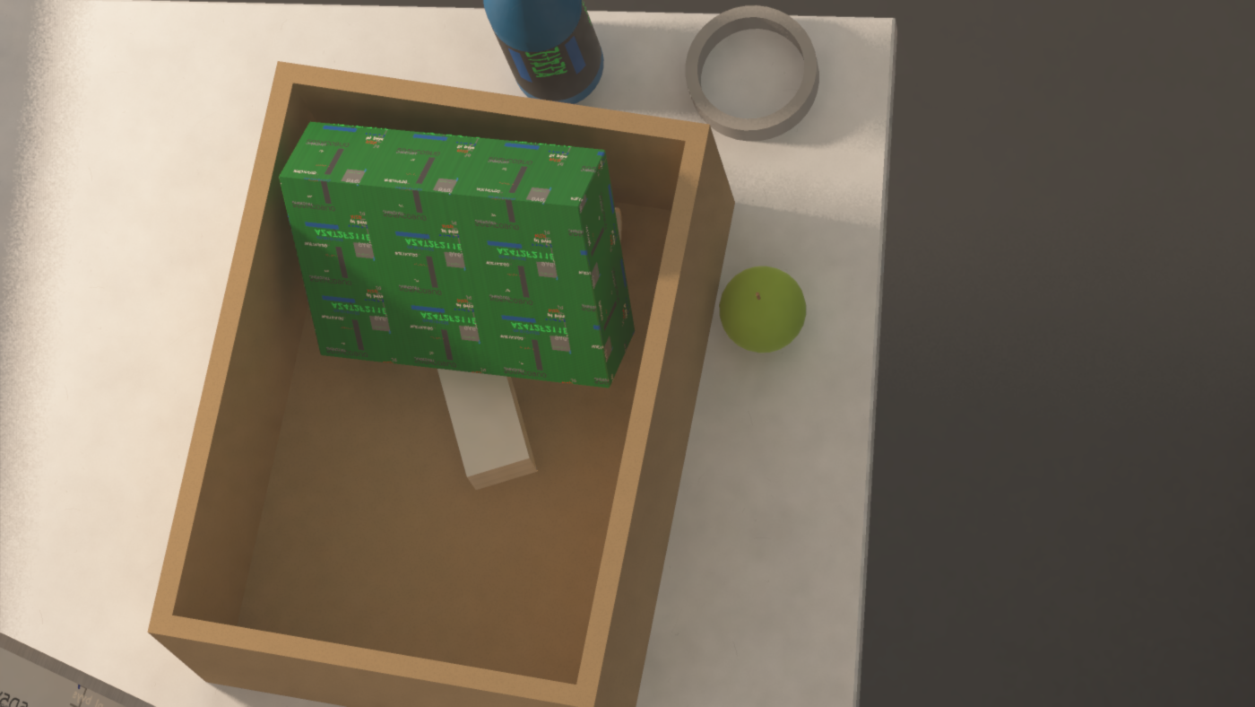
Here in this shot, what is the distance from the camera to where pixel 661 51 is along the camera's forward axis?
2884 mm

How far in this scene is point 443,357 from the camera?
275.4 cm

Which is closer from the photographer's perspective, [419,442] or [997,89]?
[419,442]

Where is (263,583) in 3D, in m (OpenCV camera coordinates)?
(-0.253, 0.160, 2.811)

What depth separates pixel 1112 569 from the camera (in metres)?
3.584

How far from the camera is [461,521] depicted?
2805 mm

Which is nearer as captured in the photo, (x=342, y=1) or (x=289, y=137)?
(x=289, y=137)

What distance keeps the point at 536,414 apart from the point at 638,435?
0.201 meters

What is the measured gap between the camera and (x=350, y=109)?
9.067 feet

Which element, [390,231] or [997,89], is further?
[997,89]

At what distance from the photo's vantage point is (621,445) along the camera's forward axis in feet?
9.204

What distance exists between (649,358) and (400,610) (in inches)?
11.27

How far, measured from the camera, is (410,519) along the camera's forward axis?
2.810m

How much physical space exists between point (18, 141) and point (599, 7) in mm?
972

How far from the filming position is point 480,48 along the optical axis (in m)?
2.902

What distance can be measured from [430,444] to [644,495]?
22.7cm

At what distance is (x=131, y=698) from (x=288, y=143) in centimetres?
39.2

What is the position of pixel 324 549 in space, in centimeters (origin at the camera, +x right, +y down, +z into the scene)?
(-21.2, 13.7, 281.2)

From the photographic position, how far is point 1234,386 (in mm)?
3615

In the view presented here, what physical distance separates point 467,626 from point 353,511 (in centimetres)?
11.7

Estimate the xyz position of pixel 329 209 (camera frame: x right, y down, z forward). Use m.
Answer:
(-0.199, -0.096, 2.692)
